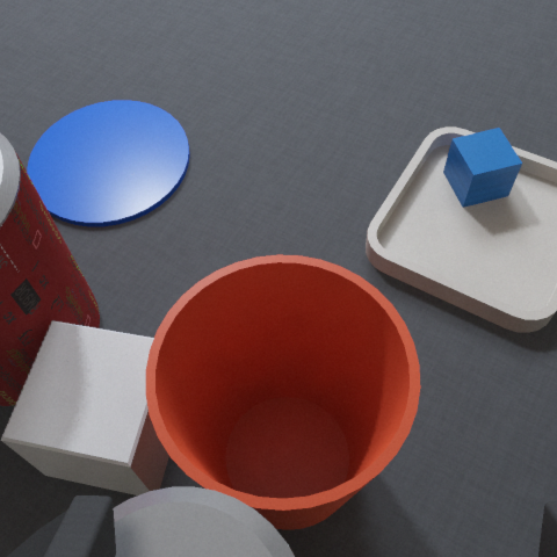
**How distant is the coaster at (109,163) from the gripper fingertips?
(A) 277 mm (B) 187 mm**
(A)

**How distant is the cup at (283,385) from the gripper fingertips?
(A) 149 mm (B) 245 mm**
(A)

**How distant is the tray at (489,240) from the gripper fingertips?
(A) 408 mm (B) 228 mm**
(B)

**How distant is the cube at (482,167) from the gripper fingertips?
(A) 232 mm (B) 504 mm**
(A)

